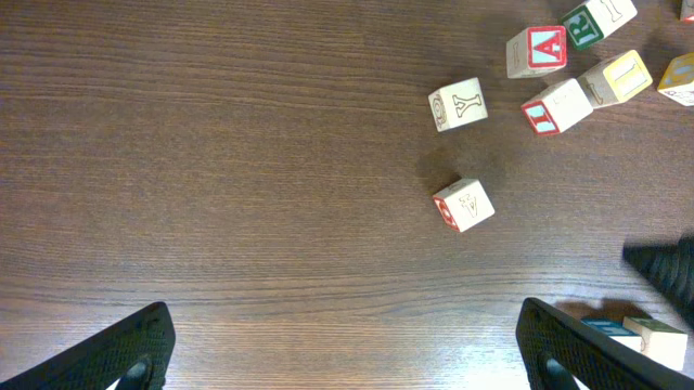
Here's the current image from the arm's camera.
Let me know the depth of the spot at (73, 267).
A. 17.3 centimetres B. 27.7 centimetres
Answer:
B.
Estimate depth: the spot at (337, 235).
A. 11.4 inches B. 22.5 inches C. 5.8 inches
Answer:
A.
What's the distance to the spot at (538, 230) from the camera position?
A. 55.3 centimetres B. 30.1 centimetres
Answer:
B.
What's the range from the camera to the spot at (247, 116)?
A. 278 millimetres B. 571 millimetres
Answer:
A.
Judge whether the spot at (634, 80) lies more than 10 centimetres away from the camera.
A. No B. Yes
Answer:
B.
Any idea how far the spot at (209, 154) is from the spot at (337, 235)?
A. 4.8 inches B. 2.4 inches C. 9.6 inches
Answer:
A.
